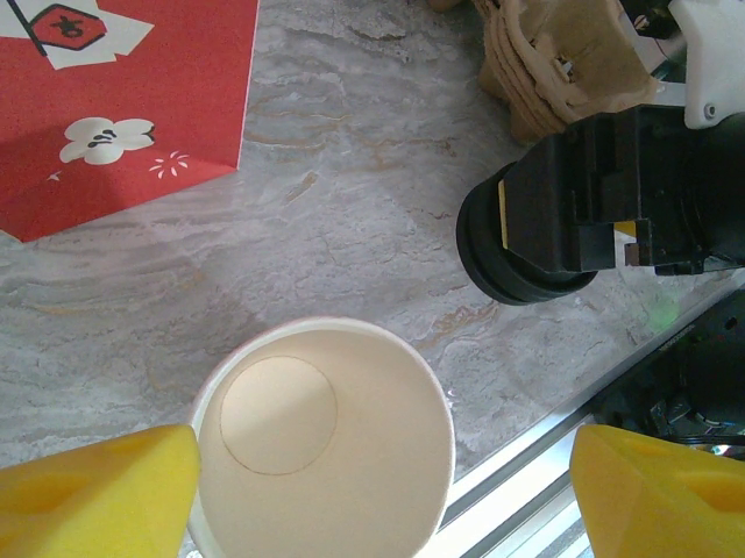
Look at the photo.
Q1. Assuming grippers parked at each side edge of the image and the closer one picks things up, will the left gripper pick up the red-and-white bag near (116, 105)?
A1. yes

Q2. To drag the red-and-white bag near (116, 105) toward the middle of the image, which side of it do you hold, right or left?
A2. right

